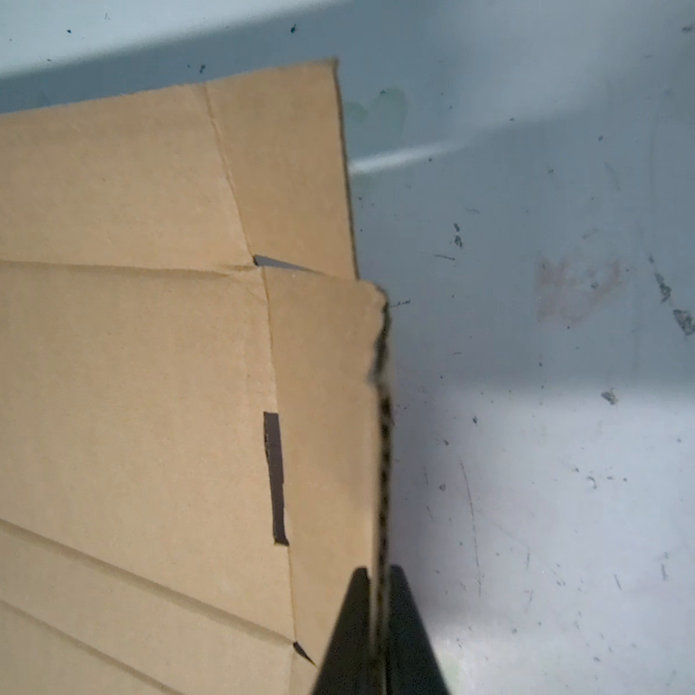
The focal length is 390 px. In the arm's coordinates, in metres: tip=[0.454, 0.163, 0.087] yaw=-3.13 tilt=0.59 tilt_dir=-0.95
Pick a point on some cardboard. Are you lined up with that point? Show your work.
Cardboard: at (129, 389)
Spot straight below the gripper: (430, 496)
Gap right in the image: about -0.113 m
Gap up in the image: about 0.041 m
Image right, in the arm's axes = (cos(yaw), sin(yaw)) = (cos(-3.13), sin(-3.13)) = (-1.000, -0.012)
Image up, in the arm's axes = (-sin(yaw), cos(yaw)) = (0.012, -1.000)
Move = gap right * image right + gap up * image up = -0.113 * (-1.000, -0.012) + 0.041 * (0.012, -1.000) = (0.113, -0.040) m
Target = tip + move = (0.454, 0.163) + (0.113, -0.040) = (0.567, 0.123) m
Distance to move = sqrt(0.113^2 + (-0.040)^2) = 0.120 m
Lined up (within 0.02 m)? 0.120 >= 0.02, so no
